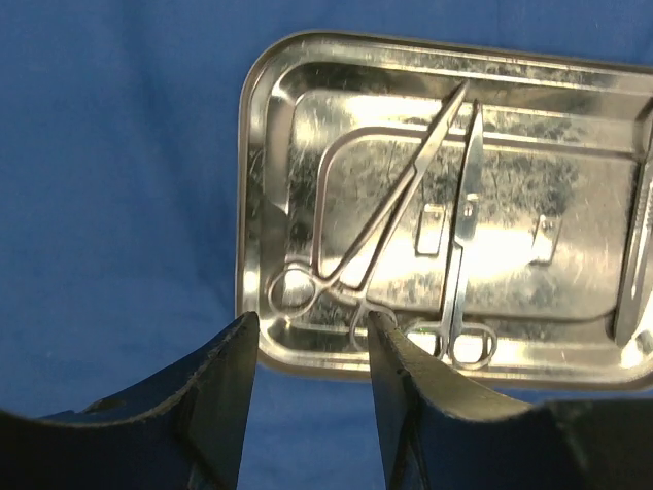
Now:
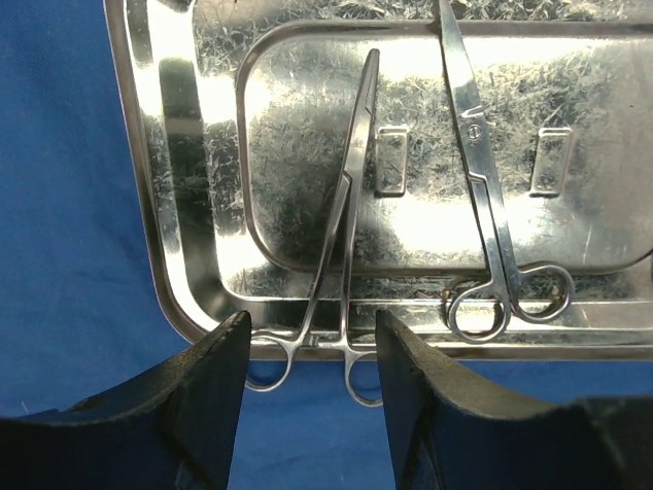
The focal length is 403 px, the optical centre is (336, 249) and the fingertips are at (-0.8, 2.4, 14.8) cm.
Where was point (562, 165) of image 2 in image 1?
[554, 243]
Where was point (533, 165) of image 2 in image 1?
[533, 240]
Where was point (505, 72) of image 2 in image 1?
[518, 174]
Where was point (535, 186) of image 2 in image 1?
[533, 256]
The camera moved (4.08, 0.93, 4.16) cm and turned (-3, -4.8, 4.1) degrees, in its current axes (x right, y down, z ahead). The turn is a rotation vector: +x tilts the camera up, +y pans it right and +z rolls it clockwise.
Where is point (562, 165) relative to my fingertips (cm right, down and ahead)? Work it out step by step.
In image 1: (554, 243)
Lens distortion: small
Without the rotation = (554, 243) rotated by (3, 4.8, -4.1) degrees = (599, 203)
Shift in y = 203 - 165 = 38 px
Pixels from centre = 203 - 249 = -46 px
Depth = (focal length × move down - pixels from centre × move ahead) / shift = (403 × 0.93 - (-46) × 4.16) / 38 = (374.79 - (-191.36)) / 38 = 566.15 / 38 = 14.9 cm
Right of the camera ≈ 8.5 cm
Down from the camera ≈ -3.2 cm
From the fingertips = (right, down, depth) - fingertips = (8.5, -3.2, 14.9) - (-0.8, 2.4, 14.8) = (9.3, -5.6, 0.1) cm
Between the fingers? no
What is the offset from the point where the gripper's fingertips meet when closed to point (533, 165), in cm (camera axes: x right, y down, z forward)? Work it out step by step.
In image 1: (533, 240)
Lens distortion: small
Without the rotation = (533, 240) rotated by (3, 4.8, -4.1) degrees = (576, 202)
Shift in x = 576 - 533 = 43 px
Pixels from centre = 576 - 336 = 240 px
Depth = (focal length × move right - pixels from centre × move ahead) / shift = (403 × 4.08 - 240 × 4.16) / 43 = (1644.24 - 998.4) / 43 = 645.84 / 43 = 15.0 cm
Right of the camera = (x - centre x) × depth / focal length = (533 - 336) × 15.0 / 403 = 7.3 cm
Down from the camera = (y - centre y) × depth / focal length = (165 - 249) × 15.0 / 403 = -3.1 cm
From the fingertips = (right, down, depth) - fingertips = (7.3, -3.1, 15.0) - (-0.8, 2.4, 14.8) = (8.1, -5.5, 0.2) cm
Between the fingers? no
